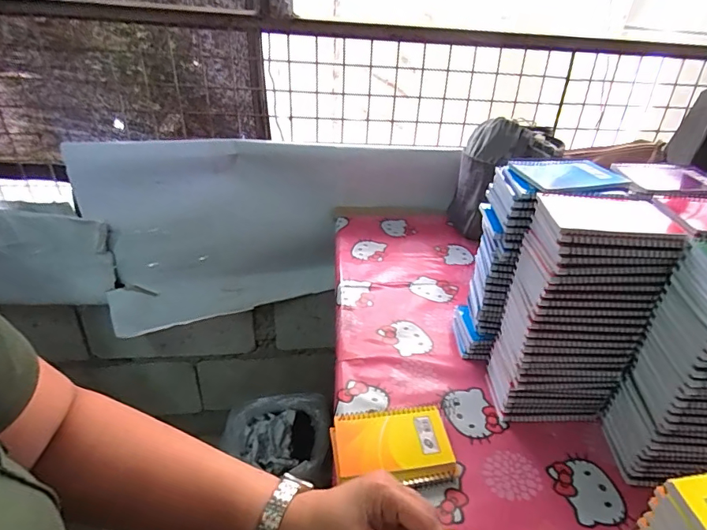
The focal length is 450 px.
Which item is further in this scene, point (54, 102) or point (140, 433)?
point (54, 102)

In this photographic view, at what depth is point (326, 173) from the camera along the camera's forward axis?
3.392ft

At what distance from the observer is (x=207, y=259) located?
3.521 ft

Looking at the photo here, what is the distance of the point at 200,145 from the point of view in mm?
964

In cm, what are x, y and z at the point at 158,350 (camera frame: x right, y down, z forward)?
(-49.2, 21.8, 118.2)

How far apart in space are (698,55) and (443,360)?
0.929 meters

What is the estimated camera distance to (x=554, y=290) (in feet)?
1.528

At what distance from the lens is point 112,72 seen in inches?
35.76

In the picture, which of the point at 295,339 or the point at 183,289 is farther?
the point at 295,339

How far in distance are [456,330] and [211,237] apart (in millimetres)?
629

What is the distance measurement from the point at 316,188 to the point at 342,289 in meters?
0.340

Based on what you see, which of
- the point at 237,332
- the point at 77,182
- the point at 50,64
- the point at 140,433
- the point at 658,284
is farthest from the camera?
the point at 237,332

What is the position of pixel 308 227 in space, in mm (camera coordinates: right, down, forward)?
(-106, -91, 1098)

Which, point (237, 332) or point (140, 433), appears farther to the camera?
point (237, 332)

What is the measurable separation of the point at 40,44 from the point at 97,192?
11.16 inches

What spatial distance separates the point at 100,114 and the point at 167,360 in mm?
609

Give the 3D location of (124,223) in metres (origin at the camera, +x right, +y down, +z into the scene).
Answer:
(-0.499, -0.091, 1.023)

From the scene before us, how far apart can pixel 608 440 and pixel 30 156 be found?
115.2cm

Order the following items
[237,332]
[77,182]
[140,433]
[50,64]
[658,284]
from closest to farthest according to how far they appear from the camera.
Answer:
[140,433], [658,284], [50,64], [77,182], [237,332]

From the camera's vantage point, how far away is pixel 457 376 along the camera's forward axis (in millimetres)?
637

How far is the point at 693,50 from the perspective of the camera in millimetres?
959

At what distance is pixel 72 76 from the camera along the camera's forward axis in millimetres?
897

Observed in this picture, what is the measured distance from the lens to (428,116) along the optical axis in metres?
0.990
